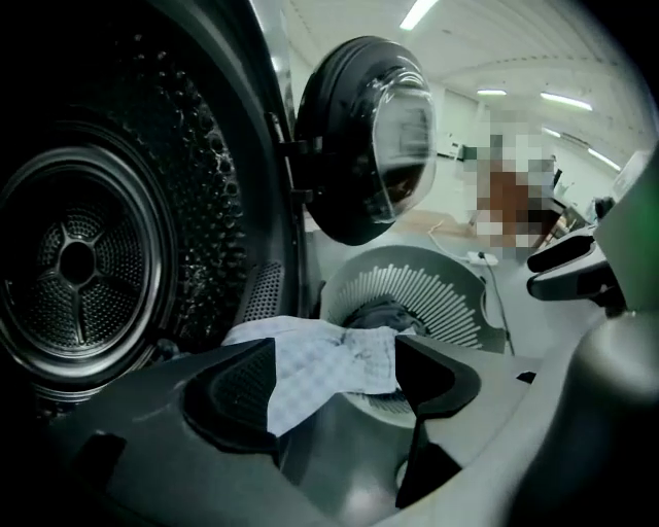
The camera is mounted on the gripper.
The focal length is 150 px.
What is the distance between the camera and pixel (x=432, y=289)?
Roughly 36.9 centimeters from the viewpoint.

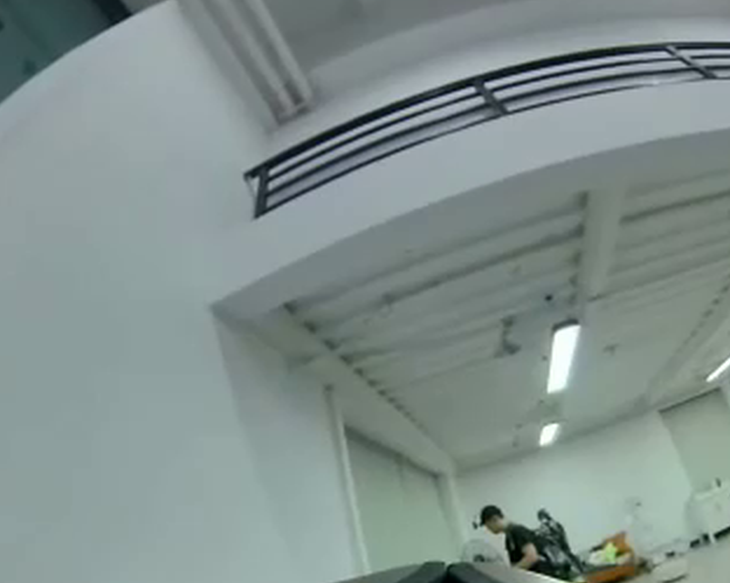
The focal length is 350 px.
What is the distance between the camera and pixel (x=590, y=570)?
Roughly 337.1 centimeters from the viewpoint.

